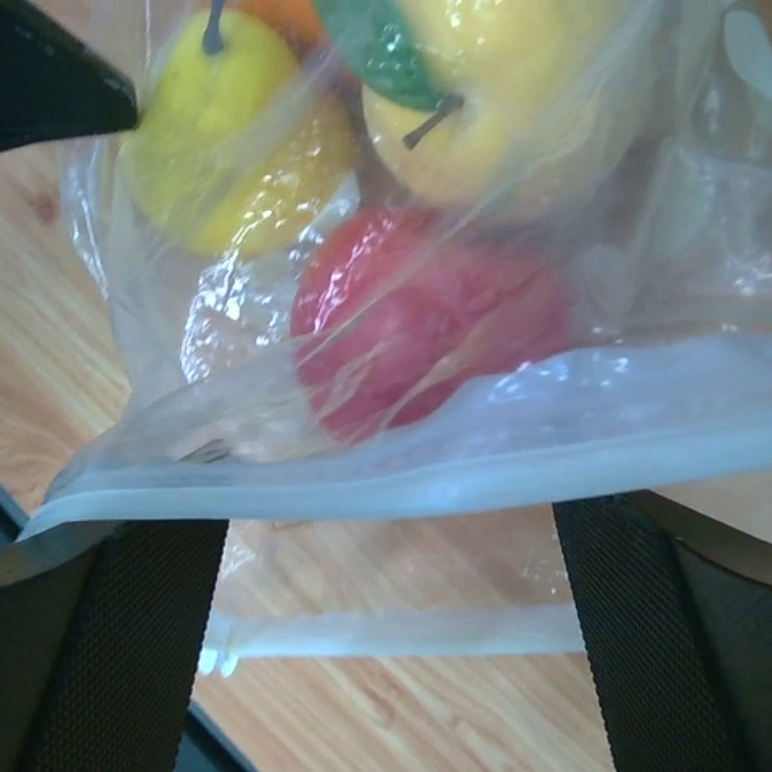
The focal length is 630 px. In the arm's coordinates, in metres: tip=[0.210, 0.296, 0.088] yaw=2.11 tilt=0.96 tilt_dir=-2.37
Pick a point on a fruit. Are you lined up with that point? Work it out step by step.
Fruit: pixel (409, 312)
Going straight down, the gripper lands at: (457, 453)
Gap right in the picture ≈ -0.001 m
Gap up in the picture ≈ 0.040 m
Picture right, in the arm's axes = (cos(yaw), sin(yaw)) = (cos(2.11), sin(2.11)) = (-0.513, 0.858)
Picture up, in the arm's axes = (-sin(yaw), cos(yaw)) = (-0.858, -0.513)
Move = gap right × picture right + gap up × picture up = -0.001 × (-0.513, 0.858) + 0.040 × (-0.858, -0.513) = (-0.034, -0.021) m
Target = tip + move = (0.210, 0.296) + (-0.034, -0.021) = (0.176, 0.275) m
Length of the move = √((-0.034)² + (-0.021)²) = 0.040 m
Lined up (within 0.02 m)? 0.040 ≥ 0.02, so no
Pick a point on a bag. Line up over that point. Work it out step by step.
Bag: pixel (430, 264)
Going straight down, the gripper lands at: (457, 453)
Gap right in the picture ≈ 0.004 m
Gap up in the picture ≈ 0.054 m
Picture right, in the arm's axes = (cos(yaw), sin(yaw)) = (cos(2.11), sin(2.11)) = (-0.513, 0.858)
Picture up, in the arm's axes = (-sin(yaw), cos(yaw)) = (-0.858, -0.513)
Move = gap right × picture right + gap up × picture up = 0.004 × (-0.513, 0.858) + 0.054 × (-0.858, -0.513) = (-0.048, -0.024) m
Target = tip + move = (0.210, 0.296) + (-0.048, -0.024) = (0.162, 0.272) m
Length of the move = √((-0.048)² + (-0.024)²) = 0.054 m
Lined up before moving (within 0.02 m)? 0.054 ≥ 0.02, so no
